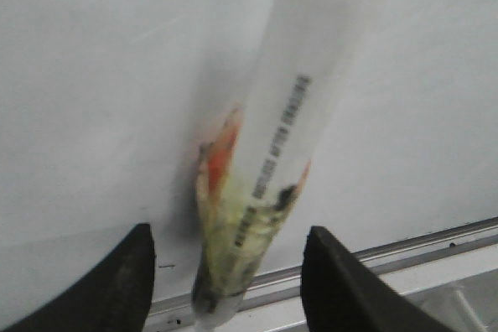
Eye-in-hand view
The in-plane displacement between the gripper axis and the marker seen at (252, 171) amounts to 5 millimeters to the right and 37 millimeters up.
Measured from the fingertips, the pale glossy whiteboard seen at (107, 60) is 64 millimeters away.
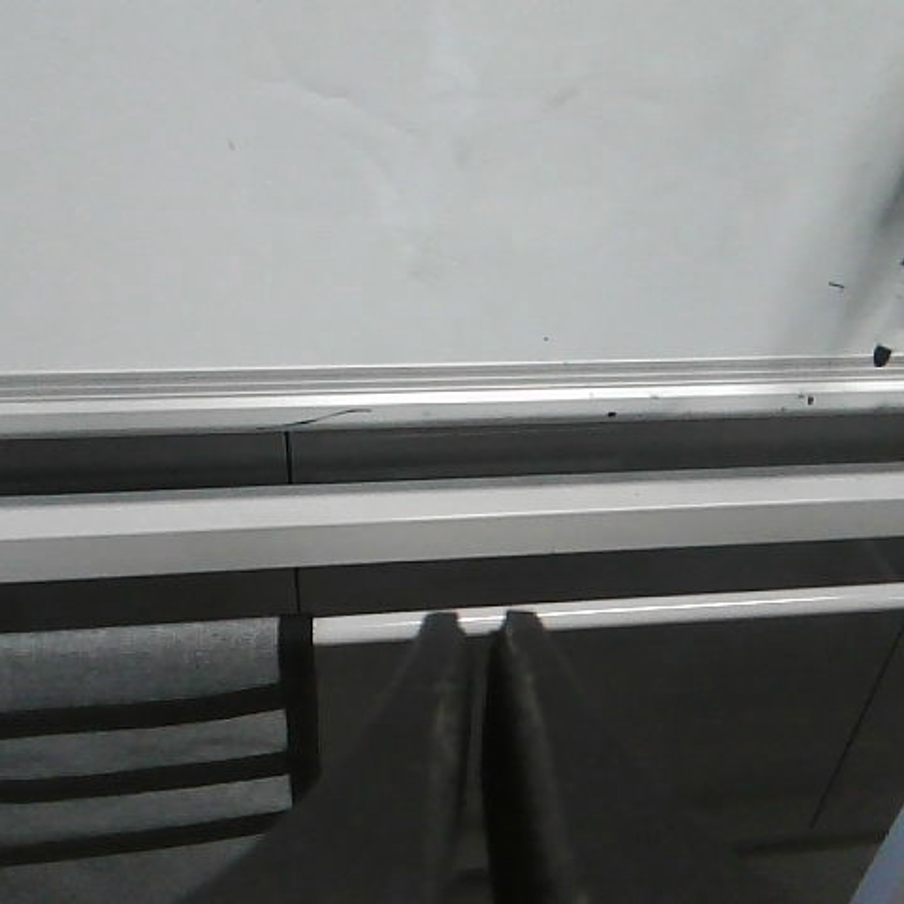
The in-plane displacement between the gripper axis and the pale glossy whiteboard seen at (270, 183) amounts to 51 millimeters to the left and 44 millimeters up.
